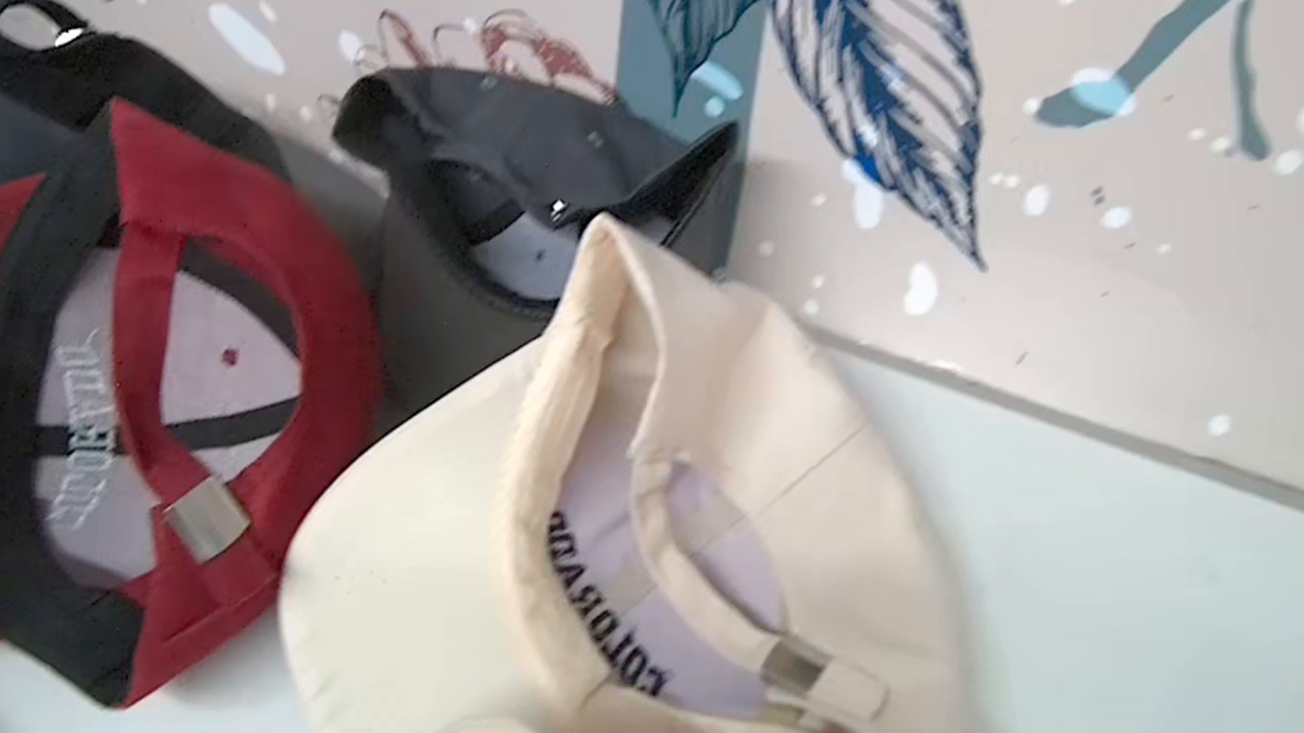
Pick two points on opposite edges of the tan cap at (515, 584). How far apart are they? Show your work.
Real span ≈ 24.8 cm
Opposite edges: (284, 632), (914, 503)
Span in the image = √((914 − 284)² + (632 − 503)²) = 643 px
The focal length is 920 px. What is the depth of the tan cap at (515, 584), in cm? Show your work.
Distance = focal length × real span / span in the image = 920 × 24.8 / 643 = 35.5 cm
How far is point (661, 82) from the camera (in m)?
0.54
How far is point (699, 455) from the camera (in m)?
0.38
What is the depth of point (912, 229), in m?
0.51
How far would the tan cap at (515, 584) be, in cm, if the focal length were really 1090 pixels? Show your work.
Distance = focal length × real span / span in the image = 1090 × 24.8 / 643 = 42.0 cm
